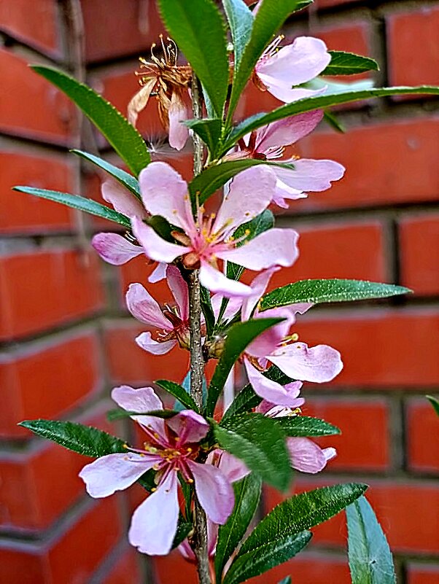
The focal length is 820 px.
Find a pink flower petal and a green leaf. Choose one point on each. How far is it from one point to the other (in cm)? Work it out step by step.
Pink flower petal: at (157, 519), depth ≈ 15.3 cm
Green leaf: at (329, 292), depth ≈ 15.7 cm
Offset across the image ≈ 5.4 cm
Depth offset = 15.7 - 15.3 = 0.4 cm
Distance = √(offset across the image² + depth offset²) = √(5.4² + 0.4²) = 5.4 cm
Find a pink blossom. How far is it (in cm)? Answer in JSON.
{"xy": [167, 463], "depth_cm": 16.3}
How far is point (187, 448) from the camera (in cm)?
15.7
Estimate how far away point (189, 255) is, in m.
0.153
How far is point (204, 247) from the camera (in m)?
0.154
